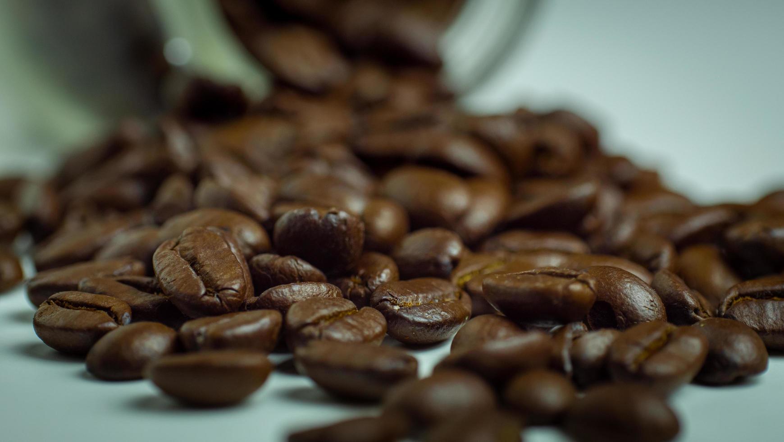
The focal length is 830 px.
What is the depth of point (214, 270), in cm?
8.5
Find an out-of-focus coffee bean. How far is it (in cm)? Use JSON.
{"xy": [78, 319], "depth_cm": 8.3}
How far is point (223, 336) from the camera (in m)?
0.076
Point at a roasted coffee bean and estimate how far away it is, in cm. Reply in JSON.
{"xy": [210, 375], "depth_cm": 7.1}
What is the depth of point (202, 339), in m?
0.077
